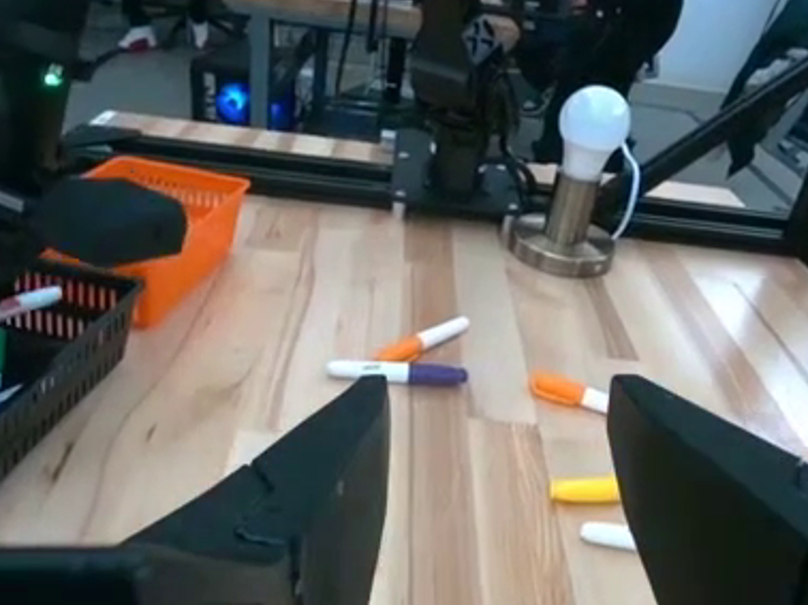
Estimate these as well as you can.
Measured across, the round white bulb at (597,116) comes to 53 millimeters.
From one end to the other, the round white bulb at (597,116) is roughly 77 millimeters.
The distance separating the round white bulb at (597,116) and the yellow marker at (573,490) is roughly 313 millimeters.
